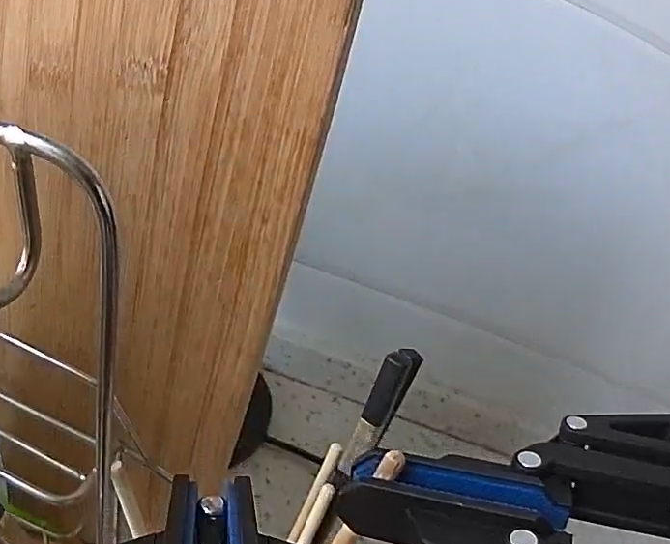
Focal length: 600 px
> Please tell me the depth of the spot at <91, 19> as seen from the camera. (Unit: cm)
Roughly 18.1 cm
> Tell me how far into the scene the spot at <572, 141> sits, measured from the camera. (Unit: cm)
Roughly 45.1 cm
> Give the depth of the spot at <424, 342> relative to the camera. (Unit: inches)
Roughly 22.6 in
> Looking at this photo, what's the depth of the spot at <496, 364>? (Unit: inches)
Roughly 22.6 in
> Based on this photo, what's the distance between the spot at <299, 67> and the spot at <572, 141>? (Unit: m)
Roughly 0.343 m
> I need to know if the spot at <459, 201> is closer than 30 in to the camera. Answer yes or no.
Yes
